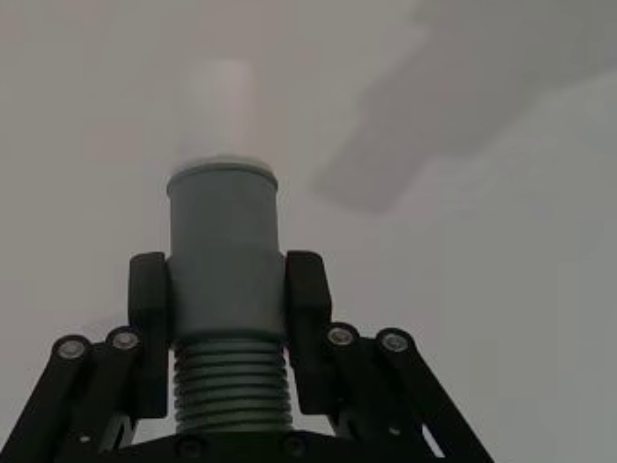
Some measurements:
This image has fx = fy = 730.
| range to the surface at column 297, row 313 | 6.1 inches. |
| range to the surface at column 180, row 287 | 6.1 inches. |
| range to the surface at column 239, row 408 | 5.8 inches. |
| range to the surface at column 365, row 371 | 5.8 inches. |
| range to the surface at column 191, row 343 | 6.0 inches. |
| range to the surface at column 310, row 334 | 6.1 inches. |
